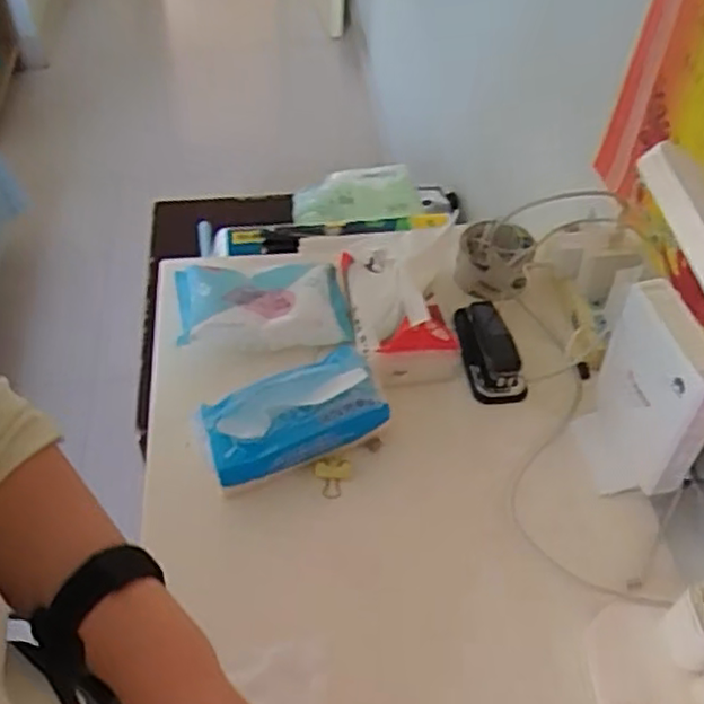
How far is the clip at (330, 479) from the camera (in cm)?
70.4
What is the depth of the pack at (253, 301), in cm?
81.6
